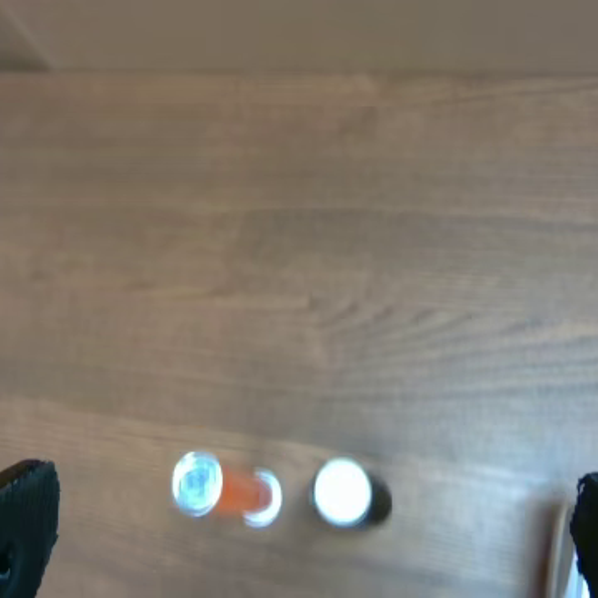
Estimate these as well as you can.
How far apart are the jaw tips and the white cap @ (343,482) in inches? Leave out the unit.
8.1

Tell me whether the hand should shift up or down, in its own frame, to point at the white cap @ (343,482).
down

